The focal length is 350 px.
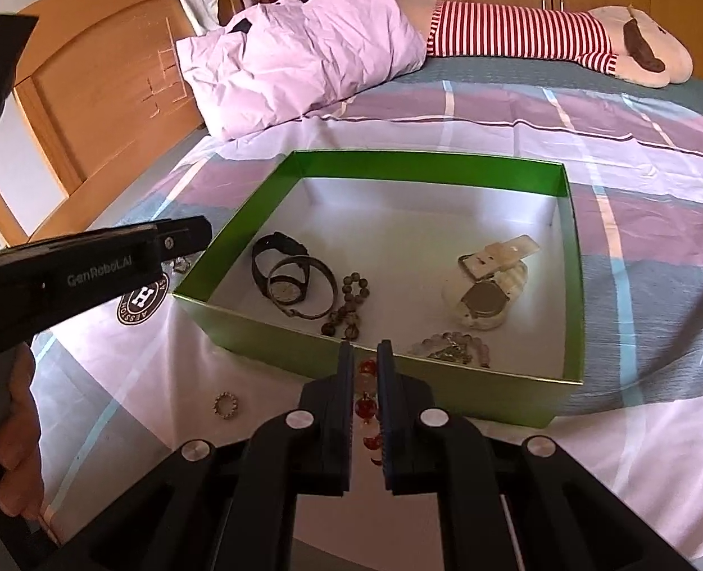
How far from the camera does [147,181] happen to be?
23.38 inches

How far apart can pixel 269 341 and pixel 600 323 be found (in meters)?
0.254

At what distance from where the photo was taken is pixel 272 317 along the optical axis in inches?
12.01

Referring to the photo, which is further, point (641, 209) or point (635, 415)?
point (641, 209)

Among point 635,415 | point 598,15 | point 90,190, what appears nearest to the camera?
point 635,415

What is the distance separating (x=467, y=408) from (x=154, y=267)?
0.189 m

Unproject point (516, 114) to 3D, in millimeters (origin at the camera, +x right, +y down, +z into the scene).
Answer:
(274, -282, 479)

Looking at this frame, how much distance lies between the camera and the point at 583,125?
42.9 centimetres

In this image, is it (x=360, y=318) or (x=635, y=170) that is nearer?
(x=360, y=318)

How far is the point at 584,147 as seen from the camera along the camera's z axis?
386 mm

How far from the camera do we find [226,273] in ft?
0.984

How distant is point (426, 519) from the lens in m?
0.173

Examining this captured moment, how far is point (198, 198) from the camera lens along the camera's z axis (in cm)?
49.9

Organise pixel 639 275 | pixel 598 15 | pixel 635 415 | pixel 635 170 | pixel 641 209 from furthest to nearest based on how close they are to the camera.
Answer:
1. pixel 598 15
2. pixel 635 170
3. pixel 641 209
4. pixel 639 275
5. pixel 635 415

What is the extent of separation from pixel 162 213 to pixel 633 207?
0.661 m

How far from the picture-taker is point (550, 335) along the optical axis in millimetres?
230

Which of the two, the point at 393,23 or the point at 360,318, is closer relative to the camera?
the point at 360,318

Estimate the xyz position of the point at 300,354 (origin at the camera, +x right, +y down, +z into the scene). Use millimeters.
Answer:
(-34, 46, 225)

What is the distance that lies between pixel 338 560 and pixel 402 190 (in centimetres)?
32.8

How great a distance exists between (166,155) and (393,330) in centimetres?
64.5

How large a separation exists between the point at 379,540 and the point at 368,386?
12.7 cm

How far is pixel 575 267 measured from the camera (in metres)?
0.189

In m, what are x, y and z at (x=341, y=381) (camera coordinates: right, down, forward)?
(-0.003, 0.027, 0.096)
